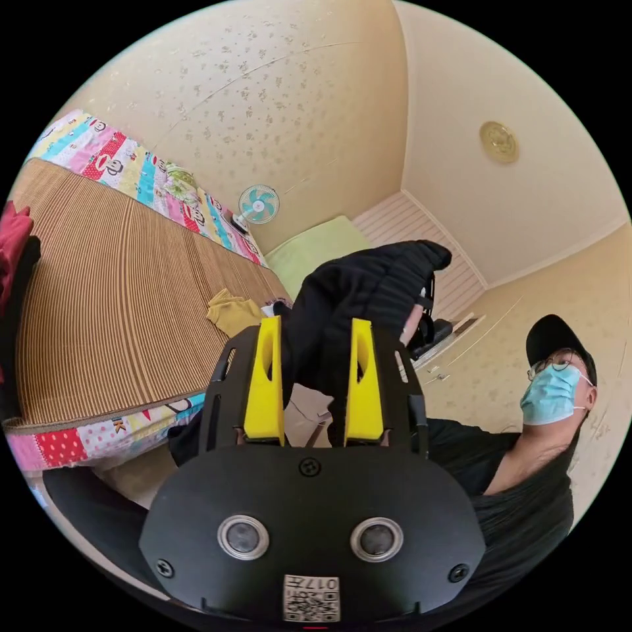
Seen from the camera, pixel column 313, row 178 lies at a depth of 1.7 meters.
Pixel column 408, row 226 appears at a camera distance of 2.5 meters.
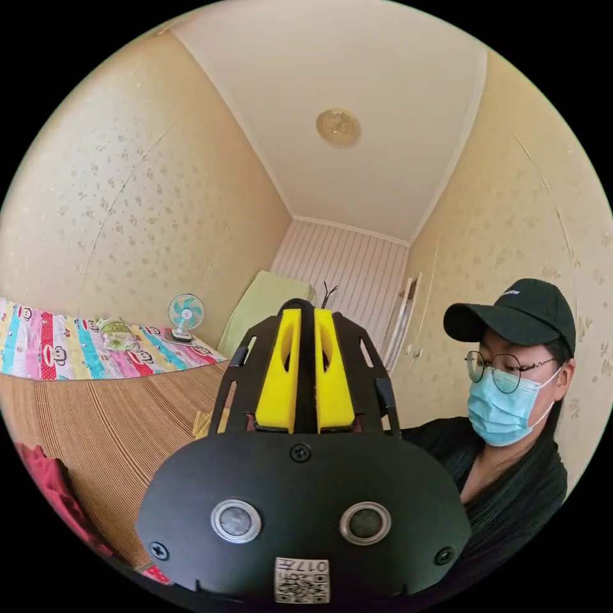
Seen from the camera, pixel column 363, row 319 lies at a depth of 2.6 meters.
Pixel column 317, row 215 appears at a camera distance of 3.0 meters.
